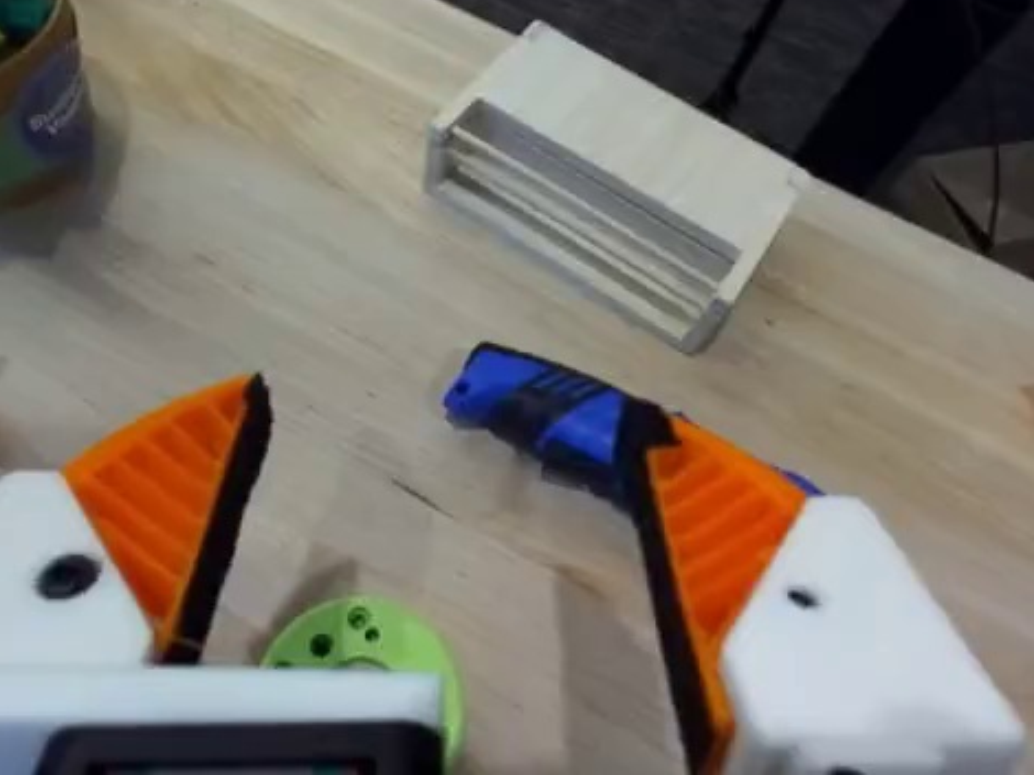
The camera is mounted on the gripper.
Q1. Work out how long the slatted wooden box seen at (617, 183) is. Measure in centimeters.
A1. Best guess, 18.2 cm.

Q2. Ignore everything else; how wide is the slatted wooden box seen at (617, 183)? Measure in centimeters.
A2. I'd estimate 11.7 cm.

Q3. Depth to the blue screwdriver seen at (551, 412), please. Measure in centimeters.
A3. Close to 38.1 cm.

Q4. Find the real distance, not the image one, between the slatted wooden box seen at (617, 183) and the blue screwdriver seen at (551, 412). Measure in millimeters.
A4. Roughly 135 mm in a straight line.

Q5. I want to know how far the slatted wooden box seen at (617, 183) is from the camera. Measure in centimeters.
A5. The camera is 42.8 cm from the slatted wooden box seen at (617, 183).

